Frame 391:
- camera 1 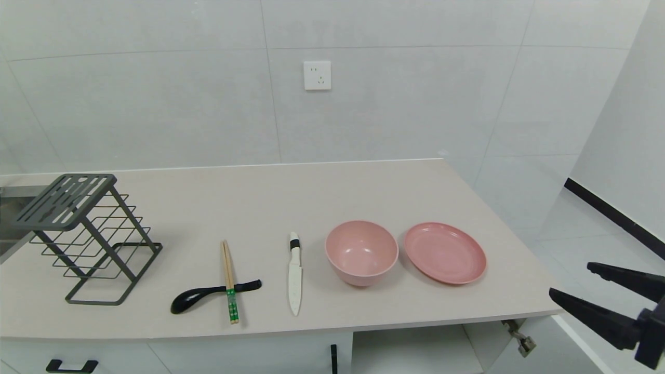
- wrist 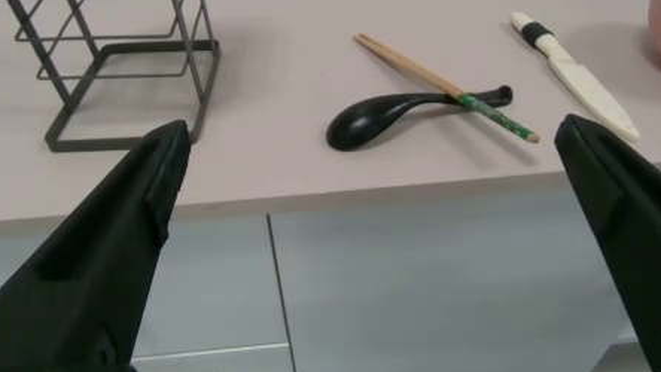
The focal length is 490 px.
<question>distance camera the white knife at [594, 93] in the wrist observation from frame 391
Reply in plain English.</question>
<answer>The distance between the camera and the white knife at [594, 93] in the wrist observation from frame 391 comes out to 40.6 cm.</answer>
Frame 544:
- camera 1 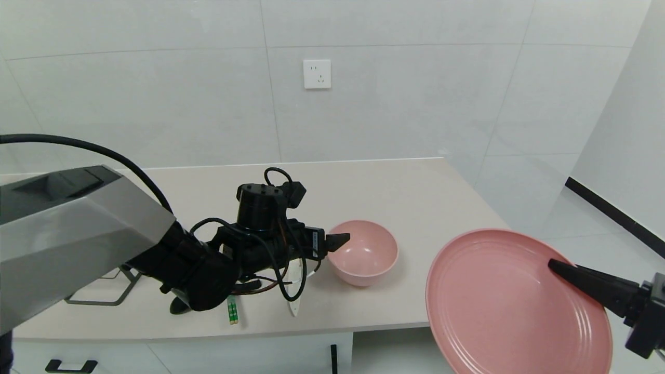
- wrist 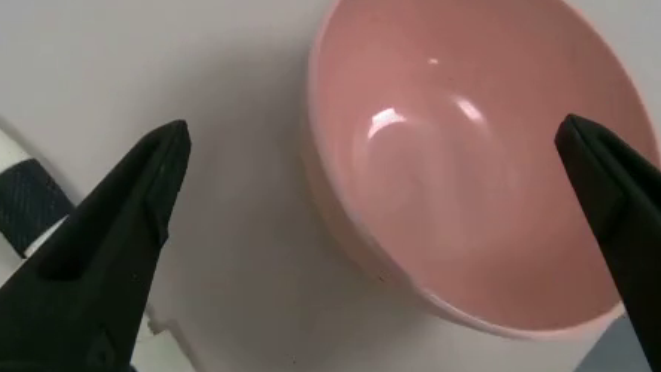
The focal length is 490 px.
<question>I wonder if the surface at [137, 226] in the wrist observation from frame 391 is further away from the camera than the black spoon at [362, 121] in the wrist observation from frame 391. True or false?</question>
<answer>false</answer>
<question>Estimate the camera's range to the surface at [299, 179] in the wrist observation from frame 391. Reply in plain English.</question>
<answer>The range from the camera to the surface at [299, 179] in the wrist observation from frame 391 is 35.5 cm.</answer>
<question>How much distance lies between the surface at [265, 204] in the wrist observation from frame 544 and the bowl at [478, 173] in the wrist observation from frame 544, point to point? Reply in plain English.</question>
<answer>A string stretched from the surface at [265, 204] in the wrist observation from frame 544 to the bowl at [478, 173] in the wrist observation from frame 544 would measure 10.9 cm.</answer>
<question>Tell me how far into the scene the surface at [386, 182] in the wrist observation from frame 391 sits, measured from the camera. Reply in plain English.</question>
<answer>From where the picture was taken, the surface at [386, 182] in the wrist observation from frame 391 is about 35.0 cm away.</answer>
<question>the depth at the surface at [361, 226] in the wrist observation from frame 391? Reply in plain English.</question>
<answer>The camera is separated from the surface at [361, 226] in the wrist observation from frame 391 by 38.4 cm.</answer>
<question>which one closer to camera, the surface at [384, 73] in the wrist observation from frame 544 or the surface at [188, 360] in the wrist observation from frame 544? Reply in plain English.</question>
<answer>Of the surface at [384, 73] in the wrist observation from frame 544 and the surface at [188, 360] in the wrist observation from frame 544, the one in front from the camera's view is the surface at [188, 360] in the wrist observation from frame 544.</answer>
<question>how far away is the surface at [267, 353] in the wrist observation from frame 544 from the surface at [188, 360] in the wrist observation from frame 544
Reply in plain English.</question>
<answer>Measured point to point, the surface at [188, 360] in the wrist observation from frame 544 and the surface at [267, 353] in the wrist observation from frame 544 are 3.2 cm apart.</answer>
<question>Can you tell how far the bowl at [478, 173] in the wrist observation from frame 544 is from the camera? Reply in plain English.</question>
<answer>The image puts the bowl at [478, 173] in the wrist observation from frame 544 at a depth of 24.8 cm.</answer>
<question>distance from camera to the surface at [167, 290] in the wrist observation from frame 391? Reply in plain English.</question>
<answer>The image puts the surface at [167, 290] in the wrist observation from frame 391 at a depth of 43.4 cm.</answer>
